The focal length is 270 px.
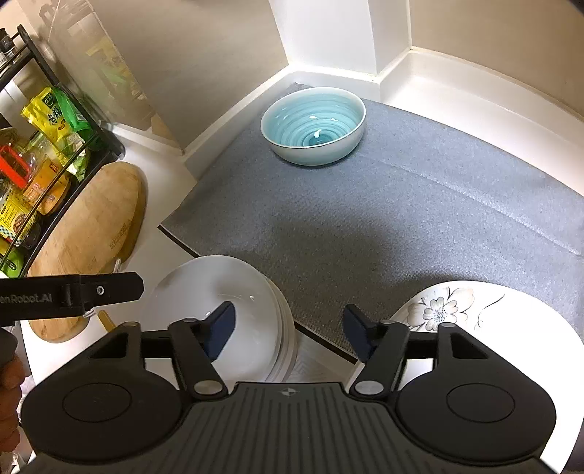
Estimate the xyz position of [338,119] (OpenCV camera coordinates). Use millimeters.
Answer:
(70, -172, 347)

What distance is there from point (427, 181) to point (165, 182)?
0.354 metres

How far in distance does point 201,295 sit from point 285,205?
0.488ft

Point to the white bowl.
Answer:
(255,322)

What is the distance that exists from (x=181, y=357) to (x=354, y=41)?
16.38 inches

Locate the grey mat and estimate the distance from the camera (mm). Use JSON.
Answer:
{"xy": [419, 226], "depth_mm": 246}

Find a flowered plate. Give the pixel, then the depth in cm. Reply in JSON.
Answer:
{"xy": [474, 321], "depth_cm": 16.9}

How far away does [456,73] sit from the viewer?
1.115 feet

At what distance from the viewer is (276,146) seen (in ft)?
0.958

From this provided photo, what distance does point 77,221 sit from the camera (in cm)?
38.5

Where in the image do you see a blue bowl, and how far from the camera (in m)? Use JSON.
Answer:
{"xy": [313, 126], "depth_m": 0.352}

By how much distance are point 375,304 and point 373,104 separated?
296mm

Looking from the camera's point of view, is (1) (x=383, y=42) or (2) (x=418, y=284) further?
(1) (x=383, y=42)

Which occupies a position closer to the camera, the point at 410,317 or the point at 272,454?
the point at 272,454

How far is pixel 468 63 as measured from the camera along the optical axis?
31.5cm

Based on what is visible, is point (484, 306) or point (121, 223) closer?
point (484, 306)

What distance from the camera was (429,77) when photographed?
14.83 inches

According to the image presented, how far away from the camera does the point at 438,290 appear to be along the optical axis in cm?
17.4

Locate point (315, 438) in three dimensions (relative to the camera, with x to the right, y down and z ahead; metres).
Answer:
(0.005, 0.036, 0.042)

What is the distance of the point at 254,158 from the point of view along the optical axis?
34.9 cm

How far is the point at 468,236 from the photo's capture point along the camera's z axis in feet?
0.741
